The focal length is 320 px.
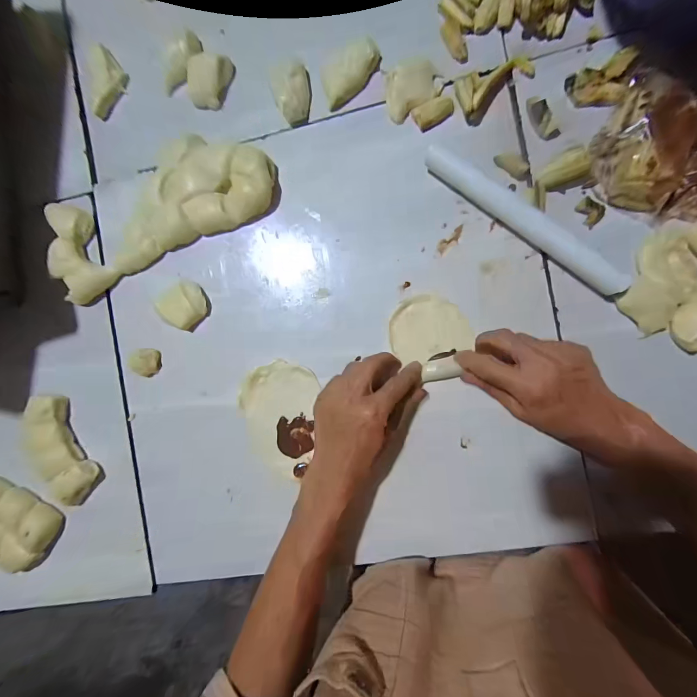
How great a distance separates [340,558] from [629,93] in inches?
20.85

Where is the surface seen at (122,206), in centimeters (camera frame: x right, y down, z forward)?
(-29.1, -18.3, 41.6)

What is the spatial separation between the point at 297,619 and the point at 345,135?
0.519 meters

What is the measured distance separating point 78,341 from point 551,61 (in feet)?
1.997

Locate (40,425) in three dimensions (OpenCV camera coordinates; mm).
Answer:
(-355, 89, 373)

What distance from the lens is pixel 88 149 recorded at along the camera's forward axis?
405 mm

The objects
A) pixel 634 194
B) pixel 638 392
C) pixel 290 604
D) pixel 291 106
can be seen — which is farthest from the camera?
pixel 638 392

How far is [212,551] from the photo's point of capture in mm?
530

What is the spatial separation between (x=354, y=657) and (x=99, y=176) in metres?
0.569

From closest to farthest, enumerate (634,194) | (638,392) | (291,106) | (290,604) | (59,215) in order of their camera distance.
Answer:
(290,604)
(634,194)
(291,106)
(59,215)
(638,392)

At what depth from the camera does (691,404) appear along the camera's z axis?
440 mm

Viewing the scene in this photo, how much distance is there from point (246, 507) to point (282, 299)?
1.239ft

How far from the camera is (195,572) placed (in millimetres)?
504

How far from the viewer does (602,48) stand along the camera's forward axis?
0.318 m

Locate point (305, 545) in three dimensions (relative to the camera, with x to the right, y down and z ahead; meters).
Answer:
(-0.039, 0.177, 0.290)

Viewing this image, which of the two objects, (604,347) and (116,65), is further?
(604,347)

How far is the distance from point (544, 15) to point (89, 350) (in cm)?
61.8

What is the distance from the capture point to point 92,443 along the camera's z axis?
391mm

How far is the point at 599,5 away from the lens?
320mm

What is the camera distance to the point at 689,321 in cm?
30.8

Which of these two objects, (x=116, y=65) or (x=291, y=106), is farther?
(x=116, y=65)

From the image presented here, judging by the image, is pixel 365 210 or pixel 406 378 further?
pixel 365 210

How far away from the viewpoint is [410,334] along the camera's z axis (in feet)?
1.159
